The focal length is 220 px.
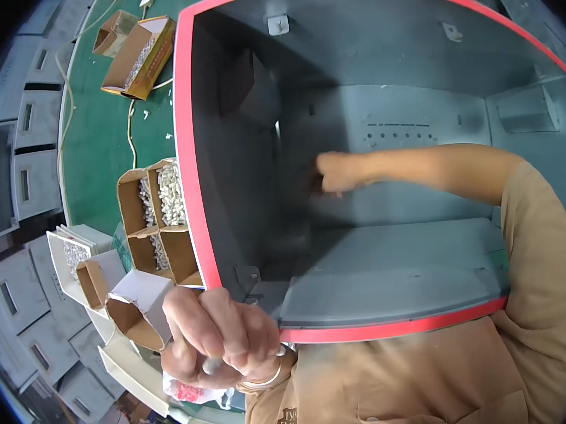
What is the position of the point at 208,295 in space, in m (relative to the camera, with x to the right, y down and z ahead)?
(-0.041, 0.045, 0.108)

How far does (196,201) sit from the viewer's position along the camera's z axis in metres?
0.147

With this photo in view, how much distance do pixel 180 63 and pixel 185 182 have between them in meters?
0.096

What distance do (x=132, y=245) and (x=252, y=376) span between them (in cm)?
45.2

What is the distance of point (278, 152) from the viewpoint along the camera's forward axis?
0.434 meters

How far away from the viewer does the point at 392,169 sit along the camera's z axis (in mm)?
218

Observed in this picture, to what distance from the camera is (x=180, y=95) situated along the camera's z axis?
5.17 inches

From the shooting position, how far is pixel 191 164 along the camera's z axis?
14.1 cm

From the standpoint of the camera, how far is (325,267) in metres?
0.272

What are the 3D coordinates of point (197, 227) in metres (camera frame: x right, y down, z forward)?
(-0.063, 0.011, 0.151)

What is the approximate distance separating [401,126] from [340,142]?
0.135 metres

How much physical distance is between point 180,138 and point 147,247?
0.439 metres

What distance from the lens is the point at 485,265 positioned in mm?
176

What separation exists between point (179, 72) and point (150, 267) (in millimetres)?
499

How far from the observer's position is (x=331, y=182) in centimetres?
27.8

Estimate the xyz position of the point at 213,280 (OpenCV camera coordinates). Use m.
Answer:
(-0.055, 0.053, 0.159)

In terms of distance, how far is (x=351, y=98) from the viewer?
37.9cm
